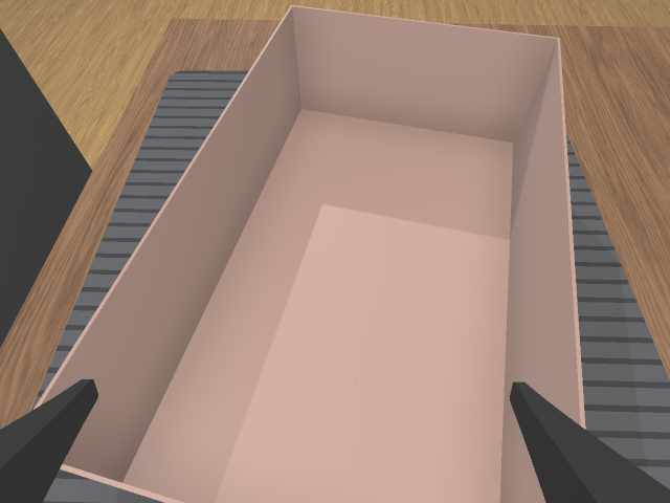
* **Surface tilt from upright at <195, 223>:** 0°
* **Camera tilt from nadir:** 35°
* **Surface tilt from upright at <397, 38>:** 0°
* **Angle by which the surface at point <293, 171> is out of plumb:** 90°
